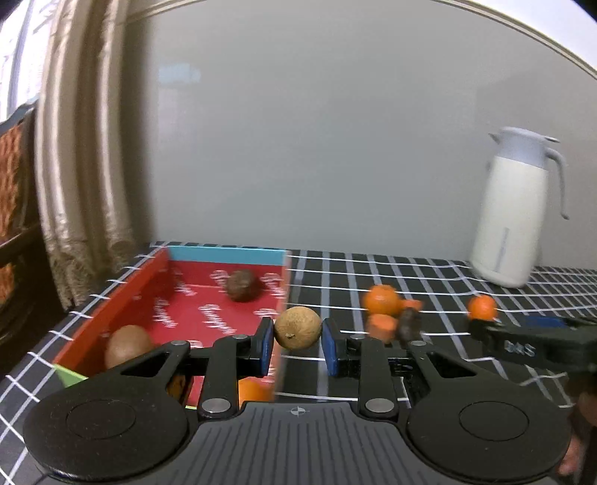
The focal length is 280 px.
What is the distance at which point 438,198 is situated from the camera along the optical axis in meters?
0.465

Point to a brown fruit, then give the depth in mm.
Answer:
(242,285), 322 mm

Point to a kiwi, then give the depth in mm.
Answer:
(127,345), 184 mm

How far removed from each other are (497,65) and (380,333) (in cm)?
55.5

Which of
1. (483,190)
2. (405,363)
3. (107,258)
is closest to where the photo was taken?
(405,363)

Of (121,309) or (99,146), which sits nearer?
(121,309)

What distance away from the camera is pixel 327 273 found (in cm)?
41.7

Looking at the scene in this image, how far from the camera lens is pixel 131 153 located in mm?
502

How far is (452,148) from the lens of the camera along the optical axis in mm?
427

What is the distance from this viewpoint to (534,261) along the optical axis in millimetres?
358

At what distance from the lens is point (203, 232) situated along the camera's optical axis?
0.551 m

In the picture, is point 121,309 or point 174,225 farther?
point 174,225

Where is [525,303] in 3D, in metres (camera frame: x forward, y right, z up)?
(0.328, 0.360, -0.073)

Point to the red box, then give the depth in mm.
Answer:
[131,287], 256 mm

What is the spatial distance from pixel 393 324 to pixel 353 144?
12.76 inches

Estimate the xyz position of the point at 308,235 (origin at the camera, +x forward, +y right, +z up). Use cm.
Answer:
(52.4, 1.9, 3.9)

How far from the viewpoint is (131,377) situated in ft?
0.213

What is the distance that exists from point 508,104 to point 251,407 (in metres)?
0.624

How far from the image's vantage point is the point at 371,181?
47.2cm

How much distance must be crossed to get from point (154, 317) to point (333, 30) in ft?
1.740
